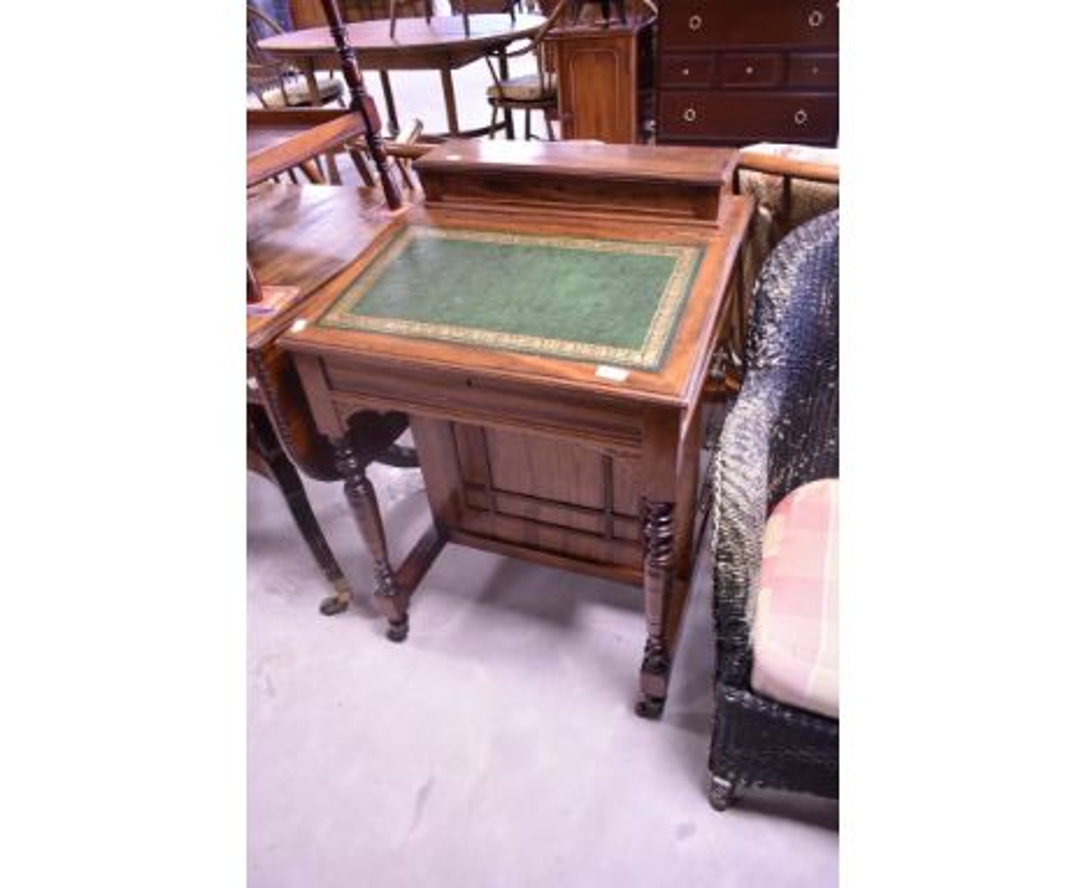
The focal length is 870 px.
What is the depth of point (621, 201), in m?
1.471
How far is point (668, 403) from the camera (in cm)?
114.2
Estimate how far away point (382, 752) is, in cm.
167.4
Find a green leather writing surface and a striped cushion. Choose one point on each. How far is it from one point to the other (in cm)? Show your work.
Green leather writing surface: pixel (524, 291), depth ≈ 135.4 cm
Striped cushion: pixel (800, 603), depth ≈ 132.2 cm
Gap across the image ≈ 63.7 cm
Depth gap = 135.4 − 132.2 = 3.2 cm
Straight-line distance = √(gap across the image² + depth gap²) = √(63.7² + 3.2²) = 63.8 cm
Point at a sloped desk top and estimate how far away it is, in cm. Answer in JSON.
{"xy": [526, 310], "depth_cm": 131.8}
